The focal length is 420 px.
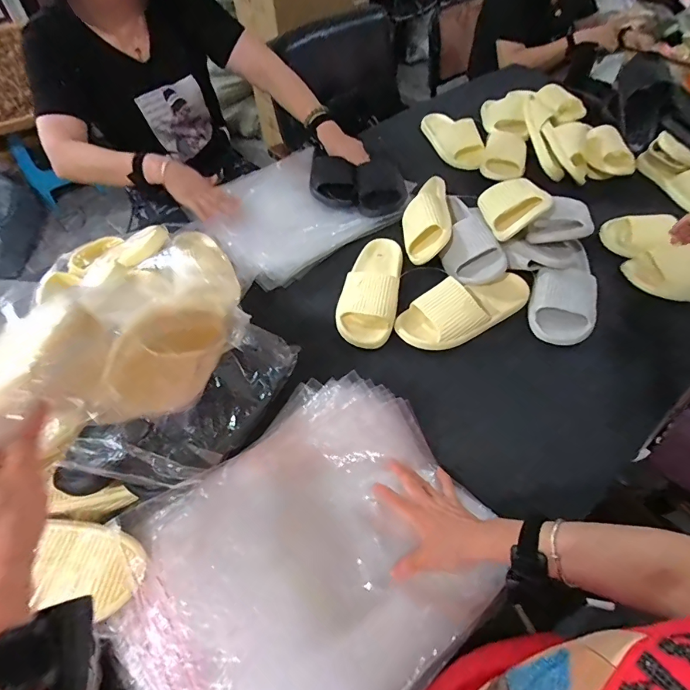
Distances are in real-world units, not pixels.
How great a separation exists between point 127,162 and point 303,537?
839 mm

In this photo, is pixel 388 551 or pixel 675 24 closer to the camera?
pixel 388 551

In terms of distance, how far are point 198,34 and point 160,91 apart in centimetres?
17.4

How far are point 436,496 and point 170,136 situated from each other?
1.09 m

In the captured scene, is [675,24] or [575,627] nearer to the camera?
[575,627]

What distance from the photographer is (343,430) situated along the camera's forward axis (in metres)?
0.57

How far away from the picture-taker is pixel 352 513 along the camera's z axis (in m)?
0.53

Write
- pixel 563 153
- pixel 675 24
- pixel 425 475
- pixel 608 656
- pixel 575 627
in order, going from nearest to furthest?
pixel 608 656 < pixel 575 627 < pixel 425 475 < pixel 563 153 < pixel 675 24

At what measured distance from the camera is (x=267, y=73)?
3.354 feet

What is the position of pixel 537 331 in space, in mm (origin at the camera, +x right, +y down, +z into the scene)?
(344, -25, 750)

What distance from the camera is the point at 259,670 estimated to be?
437 mm

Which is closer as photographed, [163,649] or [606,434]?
[163,649]

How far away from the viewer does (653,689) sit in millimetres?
193

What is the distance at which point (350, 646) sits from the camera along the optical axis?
0.45 m

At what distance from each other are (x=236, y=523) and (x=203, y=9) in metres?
1.17

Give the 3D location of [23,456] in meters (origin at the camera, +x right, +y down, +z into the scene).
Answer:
(-0.214, 0.074, 0.279)

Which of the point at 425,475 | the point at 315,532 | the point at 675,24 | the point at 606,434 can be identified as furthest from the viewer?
the point at 675,24

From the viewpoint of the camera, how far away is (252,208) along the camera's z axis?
3.099 feet

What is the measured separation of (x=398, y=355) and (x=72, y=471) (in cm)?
50.0

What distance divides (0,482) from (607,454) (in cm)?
78.2

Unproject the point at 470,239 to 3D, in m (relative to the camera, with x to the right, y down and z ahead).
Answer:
(0.237, -0.201, 0.796)

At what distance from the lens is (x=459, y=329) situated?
2.403 feet

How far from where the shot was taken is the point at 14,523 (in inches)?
10.28
